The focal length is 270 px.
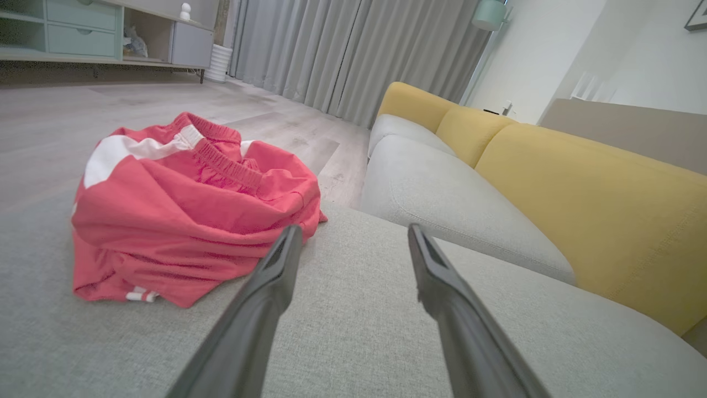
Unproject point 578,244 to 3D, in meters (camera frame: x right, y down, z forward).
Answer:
(0.670, 0.099, 0.786)

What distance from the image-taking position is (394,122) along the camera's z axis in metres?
2.21

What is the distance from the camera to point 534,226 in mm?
869

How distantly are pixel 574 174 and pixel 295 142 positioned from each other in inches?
64.63

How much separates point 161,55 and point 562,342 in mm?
2858

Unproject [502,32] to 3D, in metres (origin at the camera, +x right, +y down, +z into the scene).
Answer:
(1.624, -1.944, 2.856)

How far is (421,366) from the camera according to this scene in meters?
0.23

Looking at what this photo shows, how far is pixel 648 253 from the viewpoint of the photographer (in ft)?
2.01

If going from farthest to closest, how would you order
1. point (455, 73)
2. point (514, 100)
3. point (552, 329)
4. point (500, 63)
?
point (455, 73)
point (500, 63)
point (514, 100)
point (552, 329)

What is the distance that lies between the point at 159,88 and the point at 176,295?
2446mm

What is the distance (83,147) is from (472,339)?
1.46m

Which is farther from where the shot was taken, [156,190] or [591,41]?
[591,41]

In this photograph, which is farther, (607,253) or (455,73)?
(455,73)

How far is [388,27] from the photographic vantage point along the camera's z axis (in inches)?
125.99

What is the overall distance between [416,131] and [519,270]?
175.7 cm

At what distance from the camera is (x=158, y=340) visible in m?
0.18

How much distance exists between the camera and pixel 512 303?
1.155ft

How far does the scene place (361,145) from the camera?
2655 millimetres

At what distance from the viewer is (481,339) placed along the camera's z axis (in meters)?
0.06

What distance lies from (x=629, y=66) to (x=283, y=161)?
2.17 meters

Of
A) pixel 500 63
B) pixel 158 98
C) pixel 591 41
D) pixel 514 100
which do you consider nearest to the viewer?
pixel 591 41

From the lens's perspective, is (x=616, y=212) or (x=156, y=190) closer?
(x=156, y=190)

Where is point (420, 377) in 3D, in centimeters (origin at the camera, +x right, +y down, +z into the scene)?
(5.5, 13.7, 21.9)
